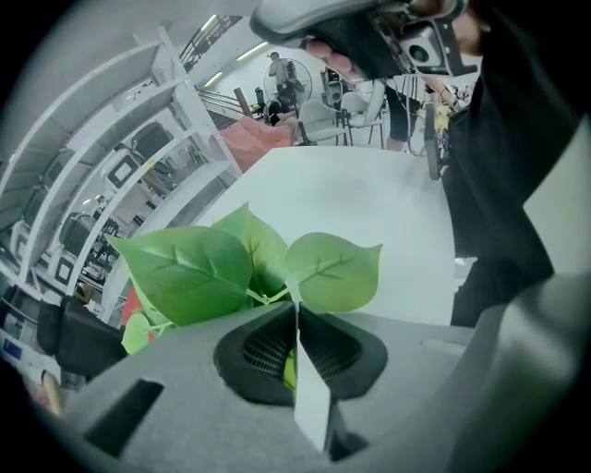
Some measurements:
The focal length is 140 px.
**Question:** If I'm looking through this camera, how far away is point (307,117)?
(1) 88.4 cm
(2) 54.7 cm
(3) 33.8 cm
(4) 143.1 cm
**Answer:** 4

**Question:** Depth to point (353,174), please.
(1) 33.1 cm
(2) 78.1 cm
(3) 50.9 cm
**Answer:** 1

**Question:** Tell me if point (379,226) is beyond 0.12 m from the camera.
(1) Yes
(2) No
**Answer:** 1

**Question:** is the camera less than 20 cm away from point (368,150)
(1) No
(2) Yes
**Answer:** 1

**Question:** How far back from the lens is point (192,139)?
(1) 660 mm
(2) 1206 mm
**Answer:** 2

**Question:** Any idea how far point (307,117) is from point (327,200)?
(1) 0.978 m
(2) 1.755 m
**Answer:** 2

